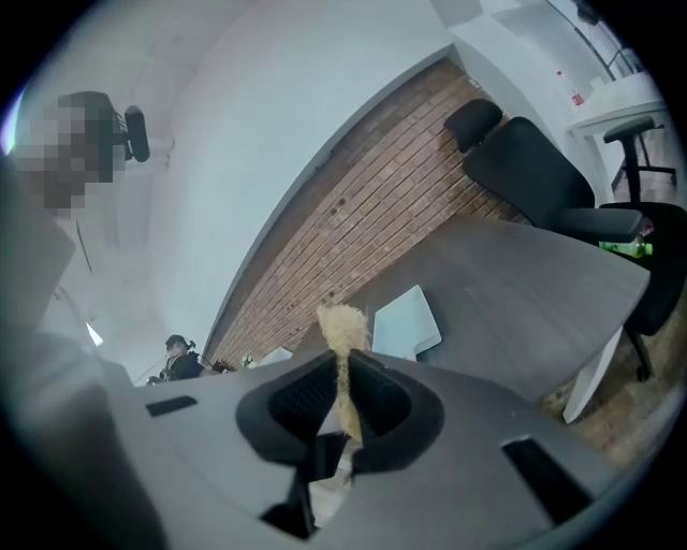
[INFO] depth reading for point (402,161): 68.0 cm
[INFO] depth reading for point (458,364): 21.1 cm
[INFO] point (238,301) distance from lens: 139.4 cm
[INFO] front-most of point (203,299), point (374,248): point (374,248)
